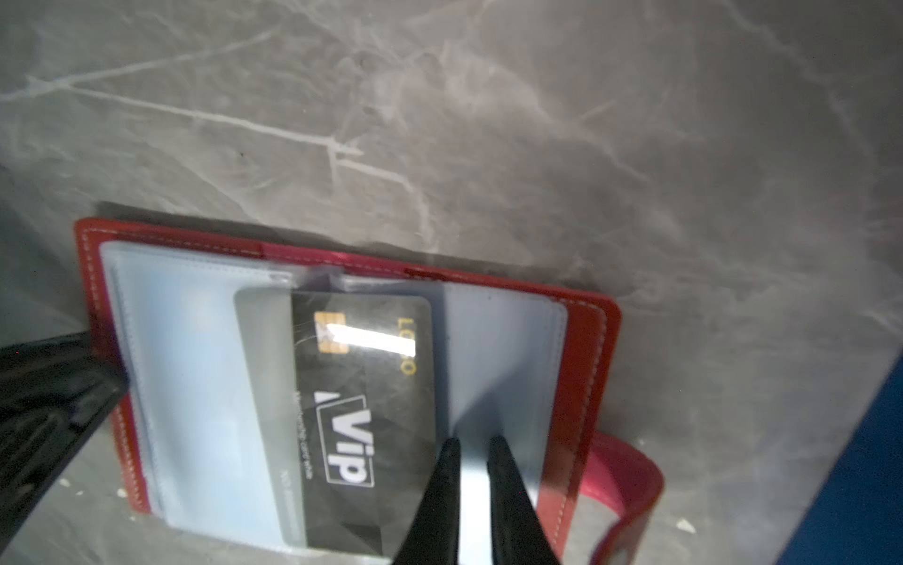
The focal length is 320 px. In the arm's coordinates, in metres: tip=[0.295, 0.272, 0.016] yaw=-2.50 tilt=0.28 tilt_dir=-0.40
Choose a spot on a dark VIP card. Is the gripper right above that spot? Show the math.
Dark VIP card: at (362, 336)
Where the gripper would land: (467, 453)
Gap right in the picture ≈ -0.029 m
Gap up in the picture ≈ 0.036 m
Picture right, in the arm's axes = (cos(yaw), sin(yaw)) = (cos(-2.50), sin(-2.50)) = (-0.801, -0.598)
Picture up, in the arm's axes = (-sin(yaw), cos(yaw)) = (0.598, -0.801)
Move = gap right × picture right + gap up × picture up = -0.029 × (-0.801, -0.598) + 0.036 × (0.598, -0.801) = (0.045, -0.011) m
Target = tip + move = (0.295, 0.272) + (0.045, -0.011) = (0.340, 0.261) m
Distance to move = √(0.045² + (-0.011)²) = 0.046 m
Lined up (within 0.02 m)? 0.046 ≥ 0.02, so no
